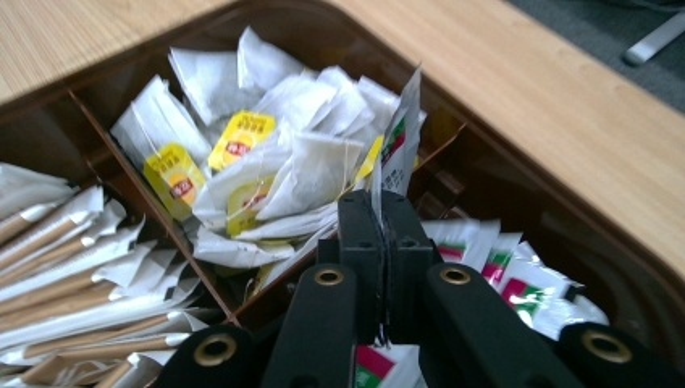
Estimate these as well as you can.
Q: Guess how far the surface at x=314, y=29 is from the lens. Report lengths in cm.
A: 19.1
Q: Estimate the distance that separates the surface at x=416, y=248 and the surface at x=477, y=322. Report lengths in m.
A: 0.023
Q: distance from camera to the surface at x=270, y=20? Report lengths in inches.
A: 7.5
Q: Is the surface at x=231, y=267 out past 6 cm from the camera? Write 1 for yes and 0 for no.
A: 1
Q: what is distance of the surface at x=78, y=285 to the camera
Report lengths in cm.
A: 12.9
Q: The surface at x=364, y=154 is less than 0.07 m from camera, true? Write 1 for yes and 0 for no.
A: 0
